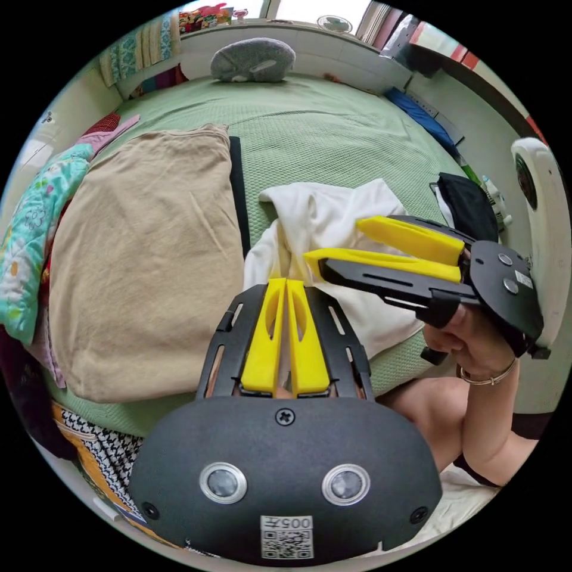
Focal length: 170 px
What's the 3D distance the point at (379, 387) to the point at (235, 370) in meters? Leave out the unit.
0.325
What's the 3D distance the point at (382, 334) to the point at (382, 163) in meters? Leave out the unit.
0.499
What's the 3D distance the point at (221, 289) to the point at (276, 401) in meters? Leave out the unit.
0.145
What is the distance between the camera and the point at (261, 348) in meters? Leave out the unit.
0.076
Estimate depth: the point at (379, 387). I need it in meters. Leave out the unit.
0.267
Which object, the point at (382, 334) or the point at (276, 401), has more distance to the camera?
point at (382, 334)
